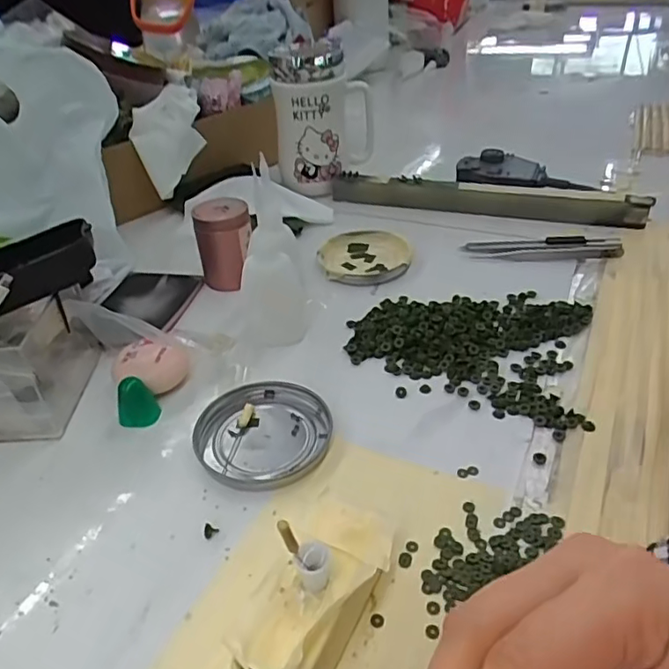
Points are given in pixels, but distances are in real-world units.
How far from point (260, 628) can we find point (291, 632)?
0.040ft

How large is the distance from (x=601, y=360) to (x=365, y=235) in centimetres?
24.2

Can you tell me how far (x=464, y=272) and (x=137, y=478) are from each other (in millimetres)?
329

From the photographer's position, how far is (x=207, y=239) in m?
0.472

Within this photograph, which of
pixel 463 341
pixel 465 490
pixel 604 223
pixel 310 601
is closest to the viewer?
pixel 310 601

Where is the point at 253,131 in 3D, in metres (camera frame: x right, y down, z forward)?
(-0.093, -0.232, 0.679)

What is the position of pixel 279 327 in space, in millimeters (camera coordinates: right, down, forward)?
(-39, -5, 420)

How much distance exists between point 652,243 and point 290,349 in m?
0.328

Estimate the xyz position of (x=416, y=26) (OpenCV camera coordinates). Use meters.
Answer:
(0.150, -0.560, 1.082)

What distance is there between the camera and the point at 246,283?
40.3 centimetres

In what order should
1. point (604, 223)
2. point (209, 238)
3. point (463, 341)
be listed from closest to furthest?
point (463, 341), point (209, 238), point (604, 223)

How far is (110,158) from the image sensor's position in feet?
1.945

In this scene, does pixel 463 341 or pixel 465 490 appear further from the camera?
pixel 463 341

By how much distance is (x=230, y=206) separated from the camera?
0.470m

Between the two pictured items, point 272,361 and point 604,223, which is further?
point 604,223

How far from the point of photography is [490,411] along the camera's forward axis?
14.23 inches

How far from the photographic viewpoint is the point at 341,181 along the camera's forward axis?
61.3 cm

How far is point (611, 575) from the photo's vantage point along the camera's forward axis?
0.161 meters

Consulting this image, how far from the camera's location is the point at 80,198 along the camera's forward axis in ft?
1.678

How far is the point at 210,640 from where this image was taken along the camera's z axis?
0.841ft

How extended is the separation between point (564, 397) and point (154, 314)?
0.994 feet

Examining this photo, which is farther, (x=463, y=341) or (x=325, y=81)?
(x=325, y=81)

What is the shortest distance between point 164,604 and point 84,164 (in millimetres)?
381
